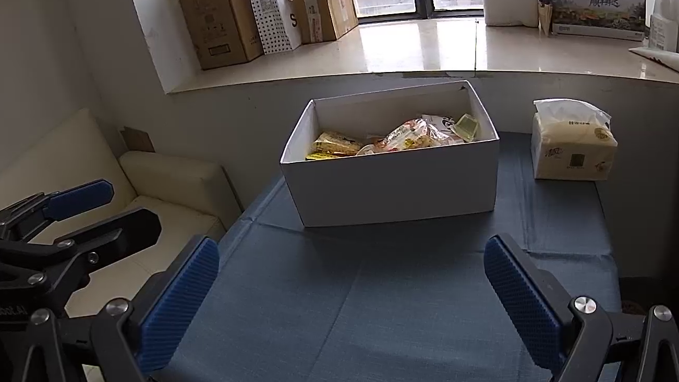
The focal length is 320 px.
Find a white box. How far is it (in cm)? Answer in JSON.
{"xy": [431, 181], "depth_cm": 40.9}
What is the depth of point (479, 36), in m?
0.749
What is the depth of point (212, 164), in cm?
99.1
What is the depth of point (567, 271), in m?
0.305
